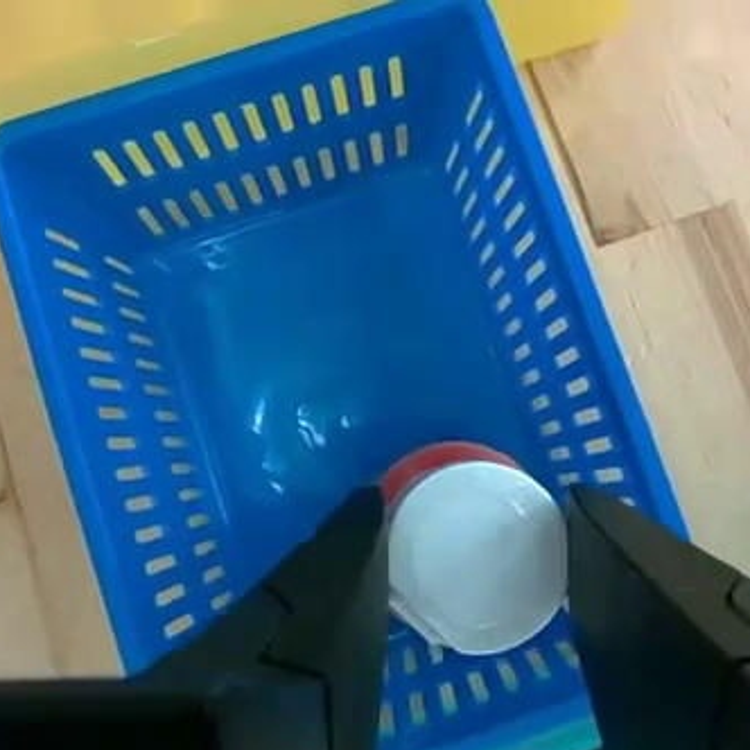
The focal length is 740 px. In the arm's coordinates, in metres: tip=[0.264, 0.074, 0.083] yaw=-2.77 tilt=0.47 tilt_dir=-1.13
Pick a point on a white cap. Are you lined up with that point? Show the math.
White cap: at (477, 527)
Spot straight below the gripper: (491, 525)
Gap right in the image ~ -0.002 m
Gap up in the image ~ 0.001 m
Image right, in the arm's axes = (cos(yaw), sin(yaw)) = (cos(-2.77), sin(-2.77)) = (-0.932, -0.363)
Image up, in the arm's axes = (-sin(yaw), cos(yaw)) = (0.363, -0.932)
Move = gap right * image right + gap up * image up = -0.002 * (-0.932, -0.363) + 0.001 * (0.363, -0.932) = (0.002, 0.000) m
New position = tip + move = (0.264, 0.074) + (0.002, 0.000) = (0.266, 0.074) m
Length of the move = sqrt(0.002**2 + 0.000**2) = 0.002 m
Lined up (within 0.02 m)? 0.002 < 0.02, so yes
